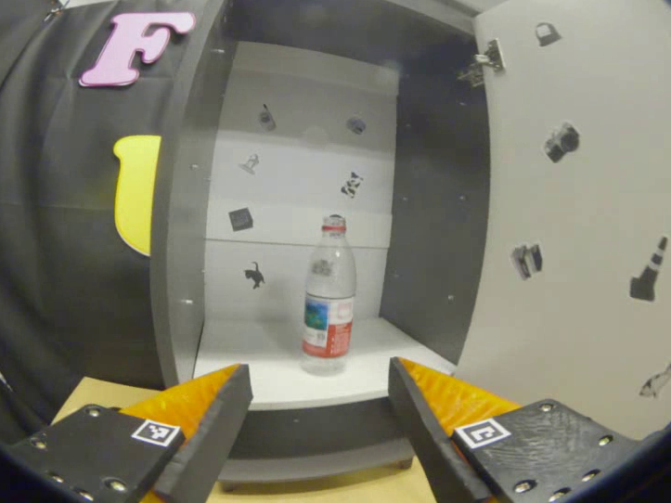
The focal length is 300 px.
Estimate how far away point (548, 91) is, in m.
0.221
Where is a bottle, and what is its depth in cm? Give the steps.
Pixel: (332, 260)
Opposite edges: (306, 293), (354, 296)
Span in pixels = √((354 − 306)² + (296 − 293)²) = 48 px
Physical span ≈ 5.7 cm
Distance from the camera = focal length × physical span / span in pixels = 300 × 5.7 / 48 = 35.6 cm
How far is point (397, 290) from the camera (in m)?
0.545
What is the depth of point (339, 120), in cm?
56.1
